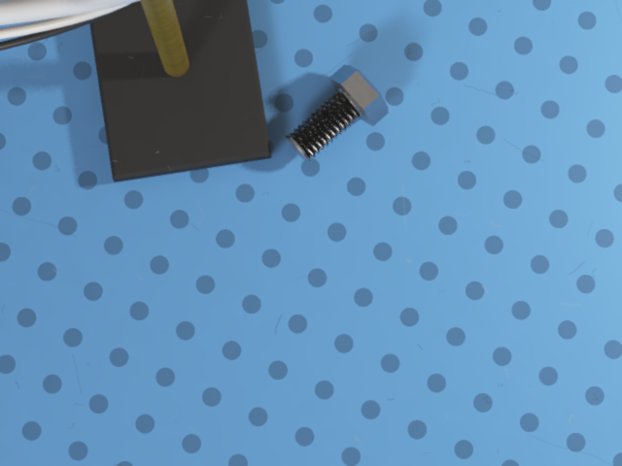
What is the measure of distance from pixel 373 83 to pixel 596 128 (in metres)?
0.126

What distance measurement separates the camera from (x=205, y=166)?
0.881 metres

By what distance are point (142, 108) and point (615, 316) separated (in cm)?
28.3

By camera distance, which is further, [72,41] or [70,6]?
[72,41]

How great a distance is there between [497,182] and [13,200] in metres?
0.266

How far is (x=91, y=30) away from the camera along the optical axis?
883 millimetres

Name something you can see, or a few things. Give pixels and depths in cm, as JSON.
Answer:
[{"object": "bolt", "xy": [338, 112], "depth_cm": 87.1}]

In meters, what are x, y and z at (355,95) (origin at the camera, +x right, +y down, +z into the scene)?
(0.024, -0.074, 0.865)

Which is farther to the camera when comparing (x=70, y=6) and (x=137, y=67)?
(x=137, y=67)

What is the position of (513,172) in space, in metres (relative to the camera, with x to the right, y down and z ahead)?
(0.112, -0.034, 0.894)

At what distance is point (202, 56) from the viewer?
0.881 m

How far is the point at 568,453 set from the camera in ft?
2.883

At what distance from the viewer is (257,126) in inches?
34.58

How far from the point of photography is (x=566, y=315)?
886 millimetres

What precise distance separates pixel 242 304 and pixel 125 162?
3.93 inches

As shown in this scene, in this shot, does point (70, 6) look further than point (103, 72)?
No

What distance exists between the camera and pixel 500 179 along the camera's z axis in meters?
0.893

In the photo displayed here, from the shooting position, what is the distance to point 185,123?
0.878 metres
